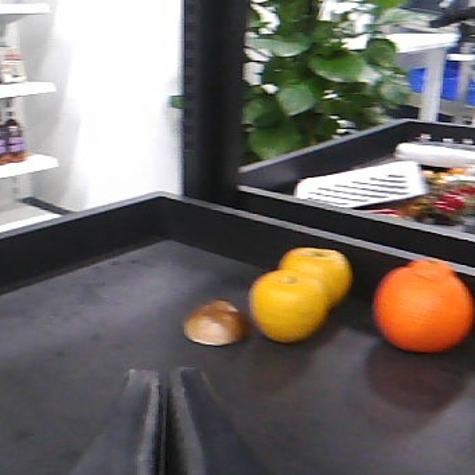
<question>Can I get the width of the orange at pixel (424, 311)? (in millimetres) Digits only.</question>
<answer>99</answer>
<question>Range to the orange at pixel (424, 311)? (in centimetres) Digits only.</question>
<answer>68.4</answer>
